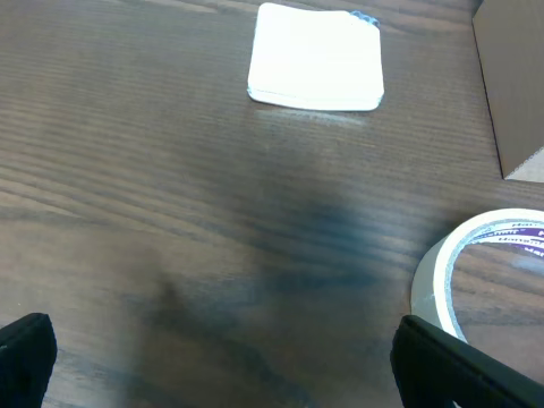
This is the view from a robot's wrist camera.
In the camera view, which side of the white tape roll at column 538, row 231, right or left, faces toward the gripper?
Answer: Left
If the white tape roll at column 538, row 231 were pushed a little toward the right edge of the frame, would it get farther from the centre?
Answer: Yes
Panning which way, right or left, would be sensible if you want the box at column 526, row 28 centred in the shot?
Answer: Right
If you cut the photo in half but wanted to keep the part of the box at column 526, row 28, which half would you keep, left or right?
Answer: Right
